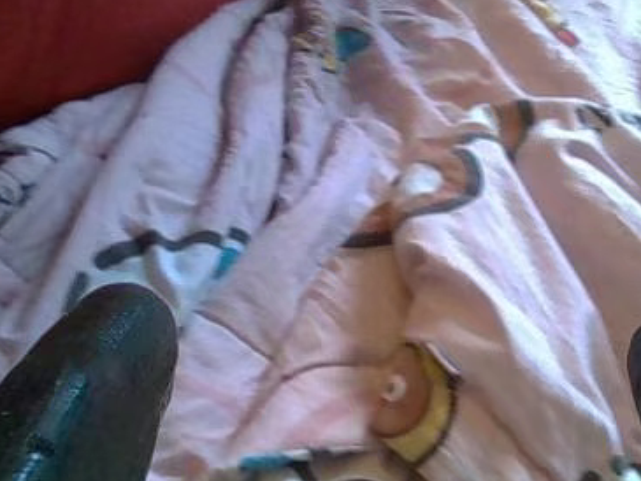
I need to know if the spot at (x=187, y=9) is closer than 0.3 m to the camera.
Nope

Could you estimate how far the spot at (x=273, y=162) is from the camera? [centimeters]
About 42.2 cm from the camera.

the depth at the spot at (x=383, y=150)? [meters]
The camera is 0.462 m from the spot at (x=383, y=150).

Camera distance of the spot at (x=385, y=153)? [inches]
Looks like 18.1 in.

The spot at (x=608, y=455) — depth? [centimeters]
28.3 cm, roughly.

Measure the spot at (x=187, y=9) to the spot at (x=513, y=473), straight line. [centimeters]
It comes to 36.0 cm.

